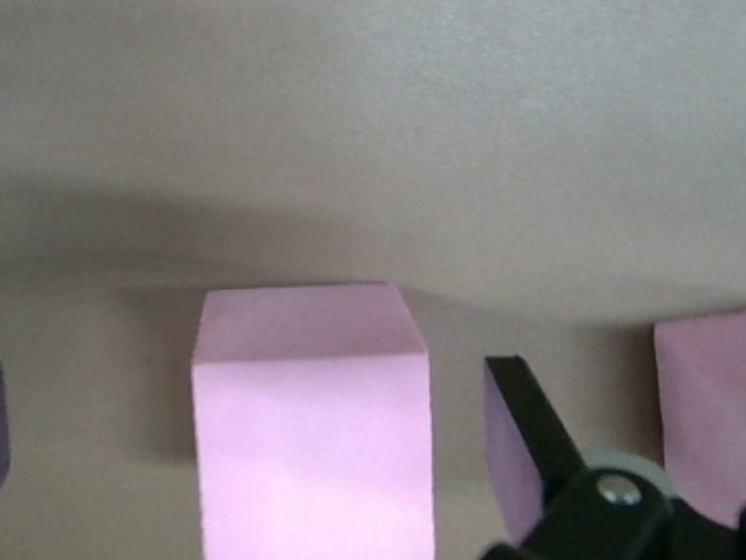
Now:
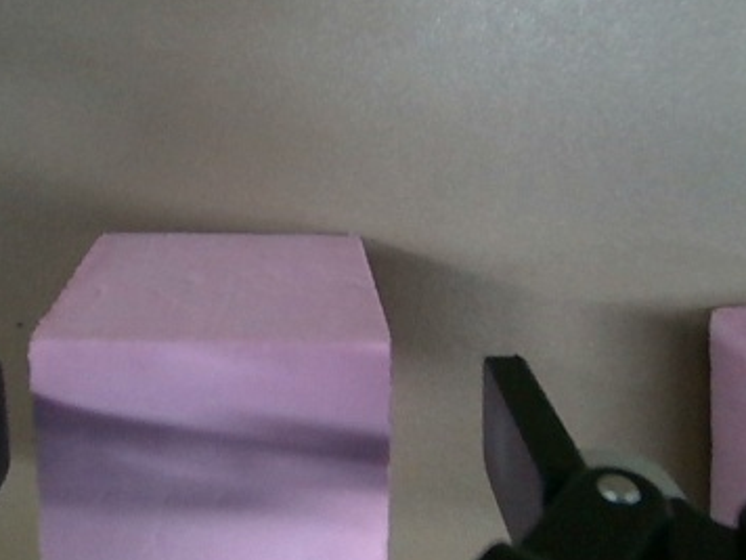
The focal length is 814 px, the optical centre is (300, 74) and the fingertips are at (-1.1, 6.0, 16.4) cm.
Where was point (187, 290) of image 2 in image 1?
[282, 327]
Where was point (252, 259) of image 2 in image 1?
[322, 303]
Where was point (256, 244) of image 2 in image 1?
[323, 292]
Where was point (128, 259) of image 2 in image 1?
[235, 308]
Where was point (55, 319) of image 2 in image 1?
[203, 350]
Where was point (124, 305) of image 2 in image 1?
[244, 338]
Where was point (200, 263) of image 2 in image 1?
[285, 308]
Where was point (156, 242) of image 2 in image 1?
[250, 295]
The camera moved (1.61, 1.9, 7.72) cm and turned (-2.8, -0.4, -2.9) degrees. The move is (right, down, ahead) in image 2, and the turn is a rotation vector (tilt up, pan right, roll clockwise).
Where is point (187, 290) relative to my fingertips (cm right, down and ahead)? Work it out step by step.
Same point in image 1: (282, 327)
Lens distortion: small
With the camera's turn undone = (282, 327) rotated by (2.8, 0.4, 2.9) degrees = (276, 283)
Parallax in x = 276 − 187 = 89 px
Pixels from centre = 276 − 300 = -24 px
Depth = (focal length × move right − pixels from centre × move ahead) ÷ parallax = (814 × 1.61 − (-24) × 7.72) ÷ 89 = (1310.54 − (-185.28)) ÷ 89 = 1495.82 ÷ 89 = 16.8 cm
Right of the camera = (x − centre x) × depth ÷ focal length = (187 − 300) × 16.8 ÷ 814 = -2.3 cm
Down from the camera = (y − centre y) × depth ÷ focal length = (290 − 74) × 16.8 ÷ 814 = 4.5 cm
From the fingertips = (right, down, depth) − fingertips = (-2.3, 4.5, 16.8) − (-1.1, 6.0, 16.4) = (-1.2, -1.5, 0.4) cm
Between the fingers? maybe
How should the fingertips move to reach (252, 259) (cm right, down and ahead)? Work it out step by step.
Same point in image 1: (322, 303)
Lens distortion: small
With the camera's turn undone = (322, 303) rotated by (2.8, 0.4, 2.9) degrees = (317, 262)
Parallax in x = 317 − 252 = 65 px
Pixels from centre = 317 − 300 = 17 px
Depth = (focal length × move right − pixels from centre × move ahead) ÷ parallax = (814 × 1.61 − 17 × 7.72) ÷ 65 = (1310.54 − 131.24) ÷ 65 = 1179.3 ÷ 65 = 18.1 cm
Right of the camera = (x − centre x) × depth ÷ focal length = (252 − 300) × 18.1 ÷ 814 = -1.1 cm
Down from the camera = (y − centre y) × depth ÷ focal length = (259 − 74) × 18.1 ÷ 814 = 4.1 cm
From the fingertips = (right, down, depth) − fingertips = (-1.1, 4.1, 18.1) − (-1.1, 6.0, 16.4) = (0.0, -1.9, 1.7) cm
Between the fingers? no
